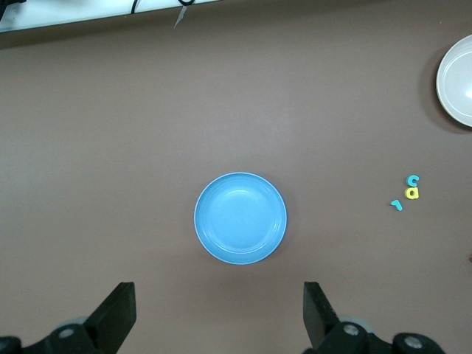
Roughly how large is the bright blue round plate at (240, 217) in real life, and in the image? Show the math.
Actual size ≈ 19.6 cm
Opposite edges: (207, 185), (273, 251)
Size in pixels = √((273 − 207)² + (251 − 185)²) = 93 px
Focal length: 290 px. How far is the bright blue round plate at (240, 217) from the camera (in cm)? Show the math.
Depth = focal length × actual size / size in pixels = 290 × 19.6 / 93 = 61.1 cm
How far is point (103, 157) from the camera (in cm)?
64.3
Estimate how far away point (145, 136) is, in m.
0.64
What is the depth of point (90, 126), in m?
0.64
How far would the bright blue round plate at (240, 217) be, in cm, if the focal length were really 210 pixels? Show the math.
Depth = focal length × actual size / size in pixels = 210 × 19.6 / 93 = 44.3 cm
